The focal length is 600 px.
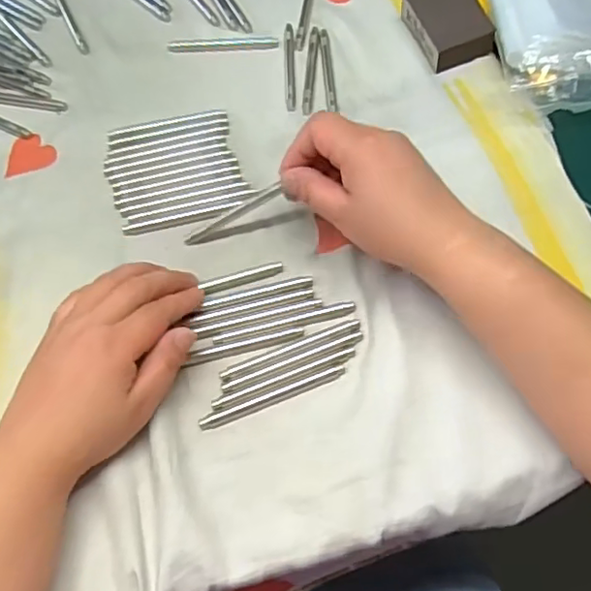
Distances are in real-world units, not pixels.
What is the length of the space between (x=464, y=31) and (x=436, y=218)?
0.746 feet

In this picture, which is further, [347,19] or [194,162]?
[347,19]

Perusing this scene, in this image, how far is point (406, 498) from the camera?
0.337 metres

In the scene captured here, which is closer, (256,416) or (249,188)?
(256,416)

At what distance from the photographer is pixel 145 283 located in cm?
35.5

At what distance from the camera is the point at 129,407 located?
0.332m

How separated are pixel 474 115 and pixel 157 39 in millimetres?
278

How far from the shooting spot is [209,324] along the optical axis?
1.271ft

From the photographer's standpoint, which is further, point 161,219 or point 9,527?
point 161,219

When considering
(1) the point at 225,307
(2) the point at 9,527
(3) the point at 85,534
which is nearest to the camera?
(2) the point at 9,527

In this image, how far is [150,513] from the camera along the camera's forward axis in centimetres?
33.9

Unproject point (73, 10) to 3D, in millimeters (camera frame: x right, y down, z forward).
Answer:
(-203, -260, 545)

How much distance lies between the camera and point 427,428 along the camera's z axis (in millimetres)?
353

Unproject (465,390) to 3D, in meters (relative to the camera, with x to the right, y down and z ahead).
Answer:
(0.103, 0.058, 0.362)

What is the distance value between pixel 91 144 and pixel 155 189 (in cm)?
7.0

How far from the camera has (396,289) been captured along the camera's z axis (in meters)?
0.397

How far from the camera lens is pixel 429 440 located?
0.350 m

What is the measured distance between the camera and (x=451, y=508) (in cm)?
33.7

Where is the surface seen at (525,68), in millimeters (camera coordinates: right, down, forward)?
(170, -168, 443)

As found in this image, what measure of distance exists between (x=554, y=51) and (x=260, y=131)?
22.4 centimetres

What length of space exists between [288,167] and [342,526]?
21.7 cm

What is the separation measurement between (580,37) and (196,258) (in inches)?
12.85

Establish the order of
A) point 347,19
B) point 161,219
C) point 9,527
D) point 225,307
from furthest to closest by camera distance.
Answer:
point 347,19 > point 161,219 > point 225,307 > point 9,527
